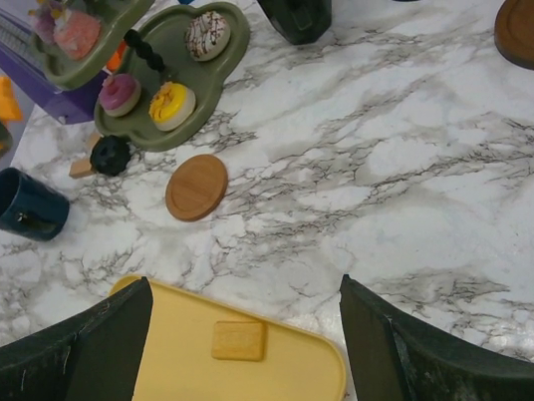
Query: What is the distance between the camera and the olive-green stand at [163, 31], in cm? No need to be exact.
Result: 64 cm
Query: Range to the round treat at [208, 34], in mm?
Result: 538 mm
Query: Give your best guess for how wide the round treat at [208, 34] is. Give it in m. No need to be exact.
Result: 0.07 m
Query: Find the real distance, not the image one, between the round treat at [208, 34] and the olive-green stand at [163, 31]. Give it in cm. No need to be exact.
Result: 15 cm
